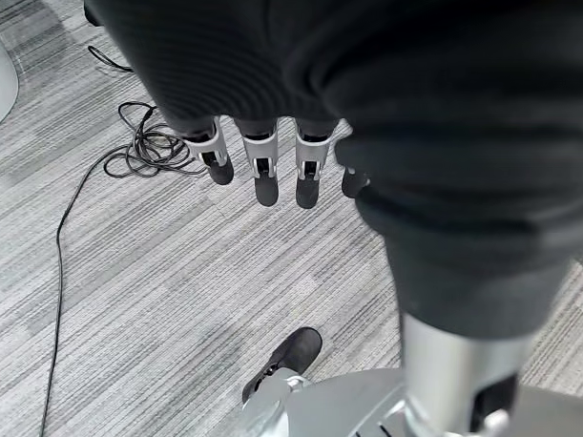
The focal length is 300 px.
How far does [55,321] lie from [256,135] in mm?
634

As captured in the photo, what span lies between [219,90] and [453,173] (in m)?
0.052

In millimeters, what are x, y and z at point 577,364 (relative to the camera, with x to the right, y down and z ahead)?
(608, 309, 599)

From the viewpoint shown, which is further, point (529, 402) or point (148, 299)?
point (148, 299)

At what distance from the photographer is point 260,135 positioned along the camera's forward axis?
122mm

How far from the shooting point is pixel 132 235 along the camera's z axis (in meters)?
0.596

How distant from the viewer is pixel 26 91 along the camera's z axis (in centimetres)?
66.2

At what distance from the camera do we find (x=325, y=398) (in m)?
0.204

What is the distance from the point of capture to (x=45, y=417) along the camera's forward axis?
0.493m

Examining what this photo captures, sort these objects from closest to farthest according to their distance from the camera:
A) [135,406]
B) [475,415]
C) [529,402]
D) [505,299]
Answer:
[505,299], [475,415], [529,402], [135,406]

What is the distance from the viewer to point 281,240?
62.0cm

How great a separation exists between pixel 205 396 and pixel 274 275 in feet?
0.830

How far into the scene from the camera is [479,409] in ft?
0.283

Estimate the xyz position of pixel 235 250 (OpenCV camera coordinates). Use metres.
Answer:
(-0.118, 0.068, 0.605)

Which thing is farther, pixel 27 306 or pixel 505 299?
pixel 27 306

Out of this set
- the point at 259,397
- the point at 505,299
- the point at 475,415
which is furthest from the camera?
the point at 259,397

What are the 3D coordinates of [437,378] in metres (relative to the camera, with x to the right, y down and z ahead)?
(0.043, 0.047, 0.084)

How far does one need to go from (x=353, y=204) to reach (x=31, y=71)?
78.2 centimetres

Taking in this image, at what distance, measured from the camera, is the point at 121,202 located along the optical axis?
0.614 m

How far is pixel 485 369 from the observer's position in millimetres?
78

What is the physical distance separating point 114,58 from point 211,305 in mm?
612

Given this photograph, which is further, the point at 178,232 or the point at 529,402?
the point at 178,232

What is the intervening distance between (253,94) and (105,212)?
0.654 meters
